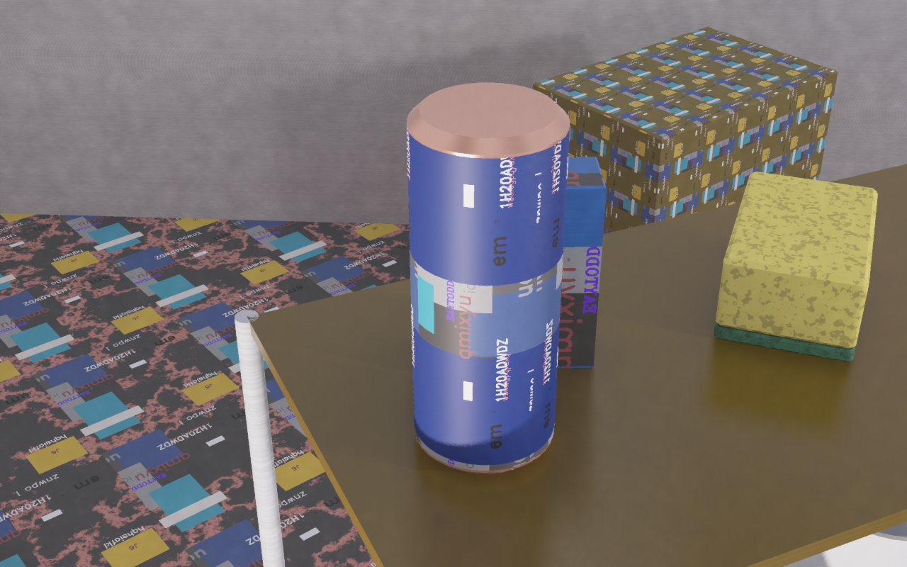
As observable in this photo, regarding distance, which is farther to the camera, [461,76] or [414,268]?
[461,76]

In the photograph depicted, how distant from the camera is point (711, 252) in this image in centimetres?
57.4

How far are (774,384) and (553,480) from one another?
0.361ft

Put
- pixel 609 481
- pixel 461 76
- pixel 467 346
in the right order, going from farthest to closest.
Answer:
1. pixel 461 76
2. pixel 609 481
3. pixel 467 346

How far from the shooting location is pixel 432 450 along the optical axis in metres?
0.437

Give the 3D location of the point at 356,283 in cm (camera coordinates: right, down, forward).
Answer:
(-25.5, 0.1, 313.5)

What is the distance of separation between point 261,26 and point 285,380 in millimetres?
2770

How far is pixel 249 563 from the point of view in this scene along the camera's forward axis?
2.269 m

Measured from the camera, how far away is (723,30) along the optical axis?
3.058 meters

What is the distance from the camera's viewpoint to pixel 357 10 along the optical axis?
10.134 feet

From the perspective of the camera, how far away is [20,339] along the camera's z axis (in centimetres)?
291.6

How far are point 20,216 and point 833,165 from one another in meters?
2.295

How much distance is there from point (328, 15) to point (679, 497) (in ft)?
9.231

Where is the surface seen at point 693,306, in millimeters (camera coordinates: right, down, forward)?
(107, 10, 533)

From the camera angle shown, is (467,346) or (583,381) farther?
(583,381)

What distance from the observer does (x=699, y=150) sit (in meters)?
2.249

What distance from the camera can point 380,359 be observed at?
1.637 feet

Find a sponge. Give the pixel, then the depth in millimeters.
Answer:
(798,266), 486 millimeters
